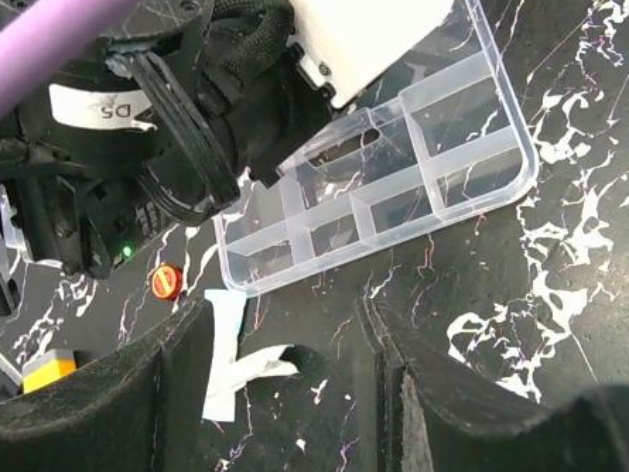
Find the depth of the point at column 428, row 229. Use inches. The point at column 428, row 229 sits about 12.9 inches away.
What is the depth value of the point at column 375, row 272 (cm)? Estimated at 34.0 centimeters.
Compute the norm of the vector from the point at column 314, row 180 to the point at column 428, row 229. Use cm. I get 8.9 centimeters.
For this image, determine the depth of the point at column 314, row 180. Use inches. The depth is 14.7 inches.
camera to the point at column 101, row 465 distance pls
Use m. Its depth is about 0.068 meters.
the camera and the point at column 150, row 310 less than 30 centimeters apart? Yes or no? no
